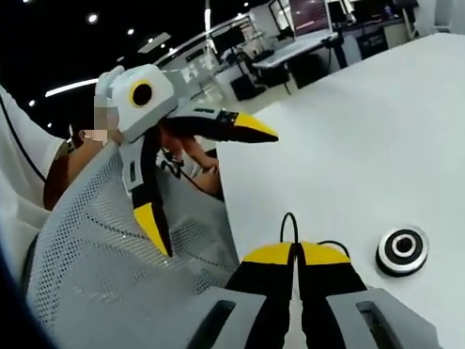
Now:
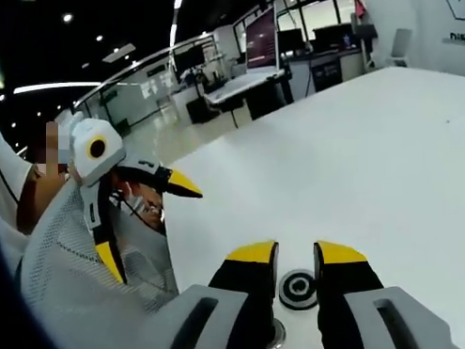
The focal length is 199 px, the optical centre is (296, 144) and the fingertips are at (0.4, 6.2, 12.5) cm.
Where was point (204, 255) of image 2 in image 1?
[265, 220]
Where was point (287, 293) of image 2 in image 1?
[391, 254]
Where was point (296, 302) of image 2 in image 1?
[401, 266]
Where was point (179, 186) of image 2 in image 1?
[249, 129]
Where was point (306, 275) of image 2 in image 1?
[410, 232]
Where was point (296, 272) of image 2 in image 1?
[397, 229]
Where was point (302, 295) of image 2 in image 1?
[407, 257]
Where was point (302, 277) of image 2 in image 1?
[406, 235]
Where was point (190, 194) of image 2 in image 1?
[262, 137]
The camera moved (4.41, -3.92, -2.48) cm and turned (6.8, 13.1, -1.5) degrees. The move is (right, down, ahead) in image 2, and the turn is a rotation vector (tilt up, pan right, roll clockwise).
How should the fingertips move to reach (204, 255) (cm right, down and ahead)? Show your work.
In image 1: (265, 220)
Lens distortion: too large to triangulate
Estimated depth ≈ 21.7 cm
Right of the camera ≈ -12.4 cm
Down from the camera ≈ 15.0 cm
Offset = (right, down, depth) - fingertips = (-12.4, 15.0, 21.7) - (0.4, 6.2, 12.5) = (-12.8, 8.8, 9.2) cm
Is that point where the fingertips would close? no
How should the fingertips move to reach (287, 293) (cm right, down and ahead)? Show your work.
In image 1: (391, 254)
Lens distortion: too large to triangulate
Estimated depth ≈ 14.8 cm
Right of the camera ≈ -0.8 cm
Down from the camera ≈ 13.9 cm
Offset = (right, down, depth) - fingertips = (-0.8, 13.9, 14.8) - (0.4, 6.2, 12.5) = (-1.2, 7.7, 2.3) cm
Is that point where the fingertips would close? no
